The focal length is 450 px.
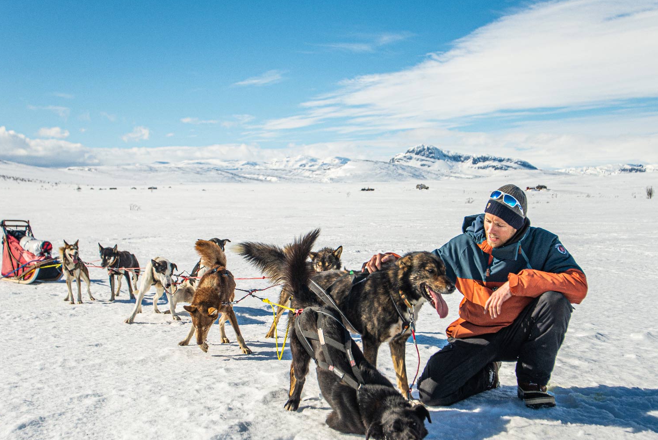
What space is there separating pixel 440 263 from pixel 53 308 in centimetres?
507

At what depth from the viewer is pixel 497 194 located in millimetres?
2835

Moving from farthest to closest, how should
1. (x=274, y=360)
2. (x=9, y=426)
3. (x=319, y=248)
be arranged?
(x=319, y=248) → (x=274, y=360) → (x=9, y=426)

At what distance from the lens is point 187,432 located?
2441 mm

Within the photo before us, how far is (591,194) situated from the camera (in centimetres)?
3413

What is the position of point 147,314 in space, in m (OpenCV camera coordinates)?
(-2.24, 1.18, 5.65)

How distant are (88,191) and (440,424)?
146 feet

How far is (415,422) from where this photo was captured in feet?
6.99

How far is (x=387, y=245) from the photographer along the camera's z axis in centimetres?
1051

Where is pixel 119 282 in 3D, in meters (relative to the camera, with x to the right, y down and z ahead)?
(-3.11, 0.94, 6.81)

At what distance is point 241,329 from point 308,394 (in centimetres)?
215

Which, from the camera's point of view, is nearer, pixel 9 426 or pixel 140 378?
pixel 9 426

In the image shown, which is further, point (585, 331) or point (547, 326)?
point (585, 331)

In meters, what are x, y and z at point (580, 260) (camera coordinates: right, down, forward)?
(4.95, 0.81, 8.59)

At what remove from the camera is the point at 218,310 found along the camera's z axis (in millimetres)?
4069

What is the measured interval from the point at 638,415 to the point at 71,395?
3.57 m

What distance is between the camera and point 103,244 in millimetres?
11412

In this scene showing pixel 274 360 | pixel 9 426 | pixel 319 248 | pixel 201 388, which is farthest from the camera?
pixel 319 248

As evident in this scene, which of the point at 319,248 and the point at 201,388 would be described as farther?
the point at 319,248

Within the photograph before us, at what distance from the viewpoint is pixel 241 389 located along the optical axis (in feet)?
10.1

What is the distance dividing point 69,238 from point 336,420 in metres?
12.7

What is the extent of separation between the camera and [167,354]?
398cm

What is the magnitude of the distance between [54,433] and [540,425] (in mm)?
2693
